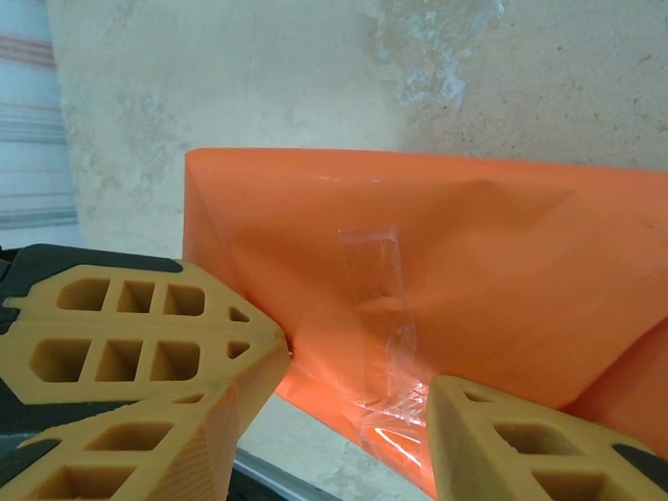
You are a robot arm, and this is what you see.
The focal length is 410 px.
Quick sanity check: point (588,66) more than 4 inches out from the camera?

yes

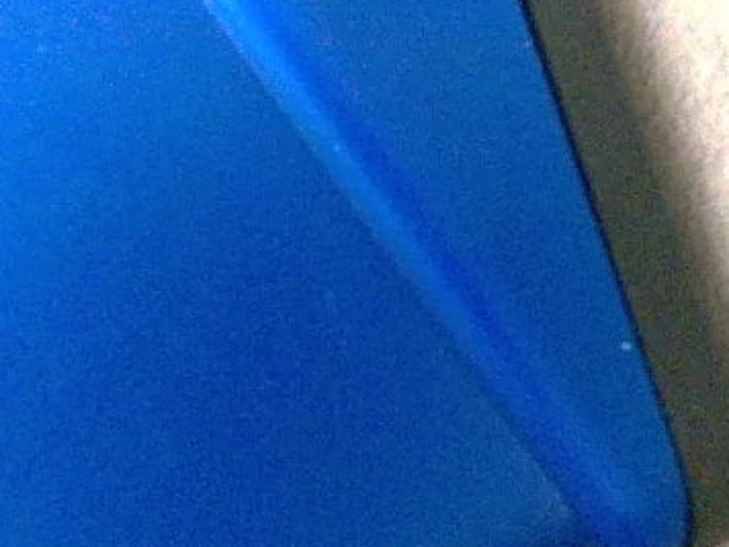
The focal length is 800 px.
Quick sanity check: point (408,535) more than 1 inch out from the camera?

yes

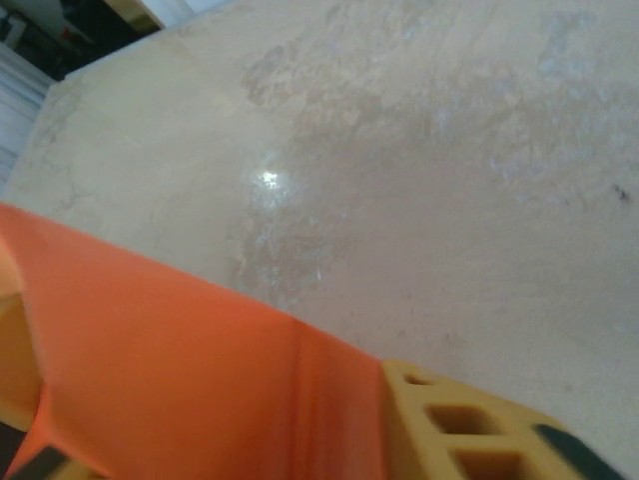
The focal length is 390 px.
Quick sanity check: point (240,53) more than 23 inches out from the camera?

no

